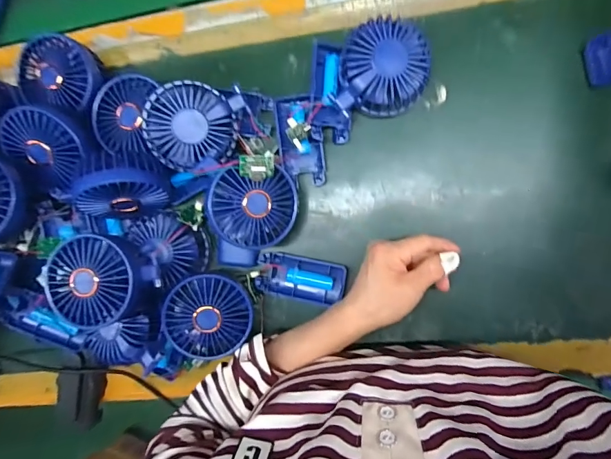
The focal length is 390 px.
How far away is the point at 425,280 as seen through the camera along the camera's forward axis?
33.8 centimetres

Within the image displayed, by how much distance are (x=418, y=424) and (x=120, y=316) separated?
27.5 cm

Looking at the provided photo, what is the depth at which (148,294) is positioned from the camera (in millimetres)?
405

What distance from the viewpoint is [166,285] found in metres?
0.41

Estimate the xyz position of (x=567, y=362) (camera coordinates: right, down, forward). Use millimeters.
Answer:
(260, 132, 373)

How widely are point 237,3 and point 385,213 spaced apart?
0.28 meters

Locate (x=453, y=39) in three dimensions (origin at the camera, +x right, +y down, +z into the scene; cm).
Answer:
(14.6, -18.6, 37.5)

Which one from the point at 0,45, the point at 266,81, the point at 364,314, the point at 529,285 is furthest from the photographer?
the point at 0,45

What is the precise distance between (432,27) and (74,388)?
0.56 m

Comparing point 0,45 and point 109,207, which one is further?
point 0,45

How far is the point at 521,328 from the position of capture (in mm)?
381

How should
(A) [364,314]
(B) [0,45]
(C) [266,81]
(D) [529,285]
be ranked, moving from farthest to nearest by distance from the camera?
(B) [0,45] → (C) [266,81] → (D) [529,285] → (A) [364,314]

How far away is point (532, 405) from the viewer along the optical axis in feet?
0.82

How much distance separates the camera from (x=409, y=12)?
1.263 ft

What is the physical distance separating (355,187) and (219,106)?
0.510 ft

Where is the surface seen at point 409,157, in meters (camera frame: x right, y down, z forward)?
(0.107, -0.074, 0.393)

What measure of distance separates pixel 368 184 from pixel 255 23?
206 mm

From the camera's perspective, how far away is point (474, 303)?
1.270ft

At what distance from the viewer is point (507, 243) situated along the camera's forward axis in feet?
1.25

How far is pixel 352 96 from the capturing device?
36.6 cm

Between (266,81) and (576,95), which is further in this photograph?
(266,81)

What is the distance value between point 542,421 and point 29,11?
68.8 cm
